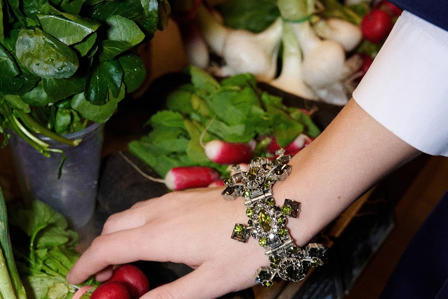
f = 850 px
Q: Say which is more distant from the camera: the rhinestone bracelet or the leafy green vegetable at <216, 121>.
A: the leafy green vegetable
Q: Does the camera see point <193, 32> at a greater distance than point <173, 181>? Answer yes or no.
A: yes
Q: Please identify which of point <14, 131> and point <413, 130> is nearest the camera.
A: point <413, 130>
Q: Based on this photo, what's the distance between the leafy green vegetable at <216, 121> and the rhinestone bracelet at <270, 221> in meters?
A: around 0.262 meters
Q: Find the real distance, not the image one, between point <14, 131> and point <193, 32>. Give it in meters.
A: around 0.356 meters
